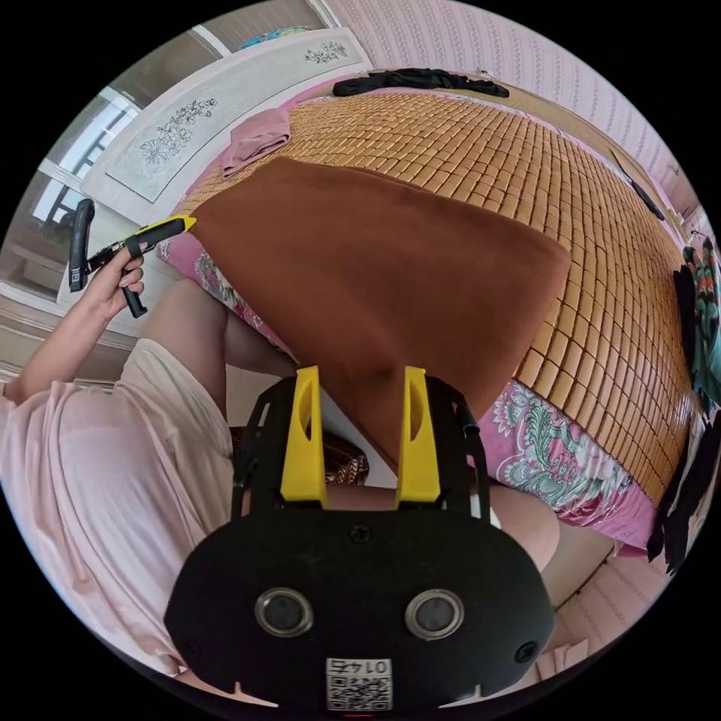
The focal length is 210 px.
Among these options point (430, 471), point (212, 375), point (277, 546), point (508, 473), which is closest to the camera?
point (277, 546)

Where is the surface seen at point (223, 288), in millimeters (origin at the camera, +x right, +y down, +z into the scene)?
(-284, -163, 358)

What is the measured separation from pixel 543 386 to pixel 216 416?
0.513 meters

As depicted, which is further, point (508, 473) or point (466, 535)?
point (508, 473)

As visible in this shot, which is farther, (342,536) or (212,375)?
(212,375)

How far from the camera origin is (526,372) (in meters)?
0.211

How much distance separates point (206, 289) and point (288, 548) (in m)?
0.558

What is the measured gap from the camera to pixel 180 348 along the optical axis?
1.063ft

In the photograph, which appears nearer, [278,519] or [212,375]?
[278,519]

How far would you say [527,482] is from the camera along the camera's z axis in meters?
0.218

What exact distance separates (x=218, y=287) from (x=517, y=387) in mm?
549

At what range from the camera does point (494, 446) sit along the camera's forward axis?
0.738ft

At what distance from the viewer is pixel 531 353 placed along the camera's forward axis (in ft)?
0.696

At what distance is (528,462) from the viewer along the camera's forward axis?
211 mm

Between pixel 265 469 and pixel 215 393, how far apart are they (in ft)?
1.309

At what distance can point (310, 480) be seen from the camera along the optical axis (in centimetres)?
6.3

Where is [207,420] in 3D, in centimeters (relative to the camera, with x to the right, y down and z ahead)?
(-27.3, 9.1, 30.6)

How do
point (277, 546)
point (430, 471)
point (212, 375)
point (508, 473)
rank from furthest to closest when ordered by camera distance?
point (212, 375) → point (508, 473) → point (430, 471) → point (277, 546)

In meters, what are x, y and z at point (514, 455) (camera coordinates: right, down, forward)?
(0.198, 0.113, 0.218)

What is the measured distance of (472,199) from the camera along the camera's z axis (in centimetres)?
25.7

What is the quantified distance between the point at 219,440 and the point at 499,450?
0.442m

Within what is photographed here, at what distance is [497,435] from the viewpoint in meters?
0.222

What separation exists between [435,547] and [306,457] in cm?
5.1
